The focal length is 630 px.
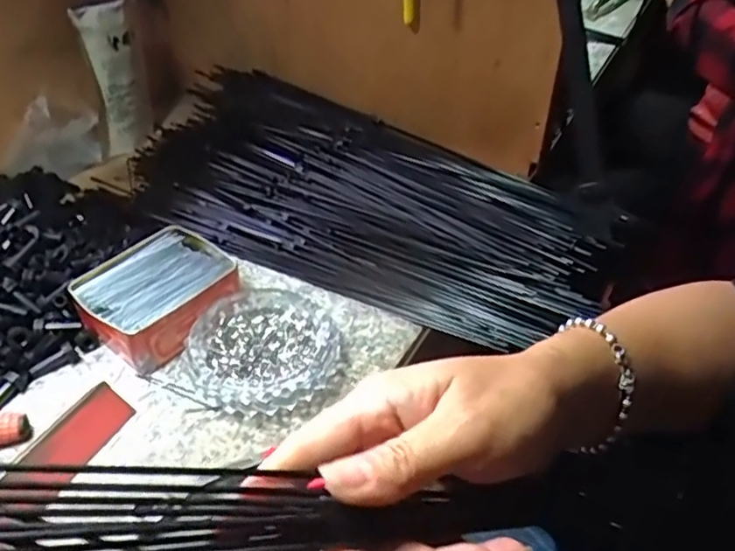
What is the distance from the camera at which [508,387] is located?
0.764 ft

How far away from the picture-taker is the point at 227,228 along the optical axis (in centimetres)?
69.1

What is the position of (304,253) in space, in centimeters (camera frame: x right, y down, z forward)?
(-6.5, -2.3, 65.5)

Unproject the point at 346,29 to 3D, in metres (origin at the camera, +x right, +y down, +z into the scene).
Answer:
(-0.029, -0.337, 0.856)

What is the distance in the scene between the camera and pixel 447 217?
0.670 m

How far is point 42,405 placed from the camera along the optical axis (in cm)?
51.9

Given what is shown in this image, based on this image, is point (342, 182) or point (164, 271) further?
point (342, 182)

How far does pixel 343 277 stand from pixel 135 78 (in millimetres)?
452

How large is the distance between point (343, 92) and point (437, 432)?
805mm

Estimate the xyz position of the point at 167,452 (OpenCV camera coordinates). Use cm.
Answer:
(-15.1, 13.4, 47.3)

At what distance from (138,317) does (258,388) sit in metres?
0.123

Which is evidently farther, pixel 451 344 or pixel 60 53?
pixel 60 53

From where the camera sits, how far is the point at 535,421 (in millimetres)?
229

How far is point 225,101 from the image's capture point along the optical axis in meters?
0.868

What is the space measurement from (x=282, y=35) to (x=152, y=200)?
345 mm

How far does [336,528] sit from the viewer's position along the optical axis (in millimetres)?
218

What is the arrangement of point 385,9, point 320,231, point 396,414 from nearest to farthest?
point 396,414, point 320,231, point 385,9

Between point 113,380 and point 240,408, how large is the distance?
4.96 inches

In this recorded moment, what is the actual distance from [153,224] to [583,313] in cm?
47.5

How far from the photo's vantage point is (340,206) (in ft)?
2.314

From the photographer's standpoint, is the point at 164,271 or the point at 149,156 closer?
the point at 164,271

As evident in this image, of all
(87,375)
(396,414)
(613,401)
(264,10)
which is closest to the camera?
(396,414)

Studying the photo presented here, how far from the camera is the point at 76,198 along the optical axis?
784mm
